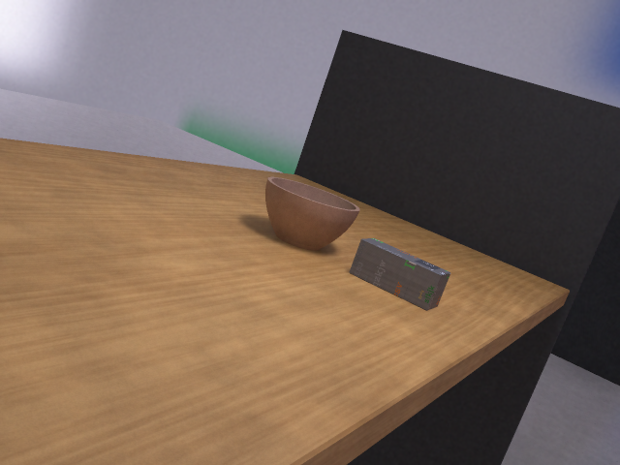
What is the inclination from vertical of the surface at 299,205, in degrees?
10°.
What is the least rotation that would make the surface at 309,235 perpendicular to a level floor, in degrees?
34°.
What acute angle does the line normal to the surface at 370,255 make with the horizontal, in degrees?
0°.
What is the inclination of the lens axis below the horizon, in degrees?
11°.
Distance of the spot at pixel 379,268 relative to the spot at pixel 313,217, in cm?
8.8 cm.
